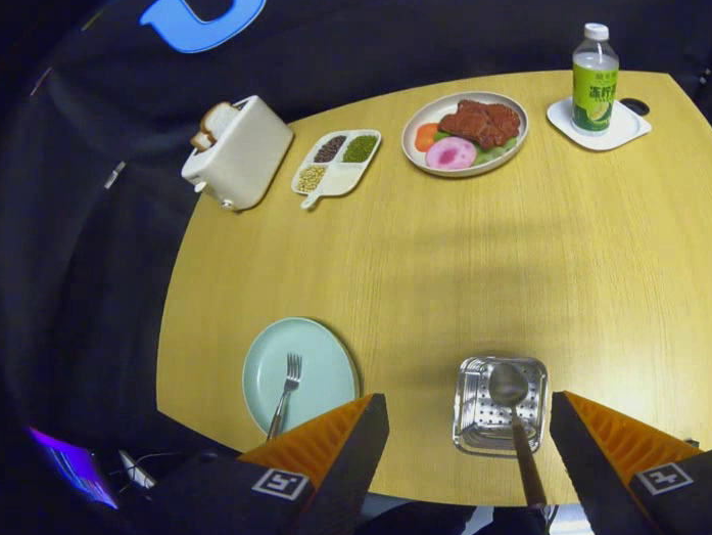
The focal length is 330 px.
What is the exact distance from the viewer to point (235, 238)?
68.4 centimetres

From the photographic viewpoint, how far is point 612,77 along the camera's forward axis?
263mm

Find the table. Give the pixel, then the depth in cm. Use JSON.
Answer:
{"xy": [626, 249], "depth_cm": 29.9}

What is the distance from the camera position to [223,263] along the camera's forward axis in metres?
0.67

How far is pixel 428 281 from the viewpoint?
41.7cm

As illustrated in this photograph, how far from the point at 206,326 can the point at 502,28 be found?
2.929 ft

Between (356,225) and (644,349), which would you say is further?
(356,225)

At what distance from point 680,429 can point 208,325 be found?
0.76 m

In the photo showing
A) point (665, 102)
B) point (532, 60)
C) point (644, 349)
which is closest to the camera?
point (644, 349)

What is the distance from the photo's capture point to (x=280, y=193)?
672mm

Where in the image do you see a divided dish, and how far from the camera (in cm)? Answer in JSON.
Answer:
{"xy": [337, 163], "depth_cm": 59.1}

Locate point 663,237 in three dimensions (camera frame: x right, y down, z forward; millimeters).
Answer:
(361, -46, 275)

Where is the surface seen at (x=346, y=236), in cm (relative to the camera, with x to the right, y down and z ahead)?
(-1.6, -5.4, 52.1)

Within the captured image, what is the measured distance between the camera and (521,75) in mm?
516

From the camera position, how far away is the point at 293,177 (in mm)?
642

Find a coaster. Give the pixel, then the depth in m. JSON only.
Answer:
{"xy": [626, 128], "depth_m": 0.341}

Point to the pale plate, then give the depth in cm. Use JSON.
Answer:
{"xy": [299, 372], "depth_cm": 45.4}

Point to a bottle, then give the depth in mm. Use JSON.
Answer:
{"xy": [595, 80], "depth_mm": 279}

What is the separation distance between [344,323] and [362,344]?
0.144ft

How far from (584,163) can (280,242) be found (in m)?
0.52

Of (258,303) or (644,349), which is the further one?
(258,303)

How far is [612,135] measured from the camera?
350mm

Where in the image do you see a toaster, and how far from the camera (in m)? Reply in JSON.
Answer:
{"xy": [238, 151], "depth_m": 0.602}
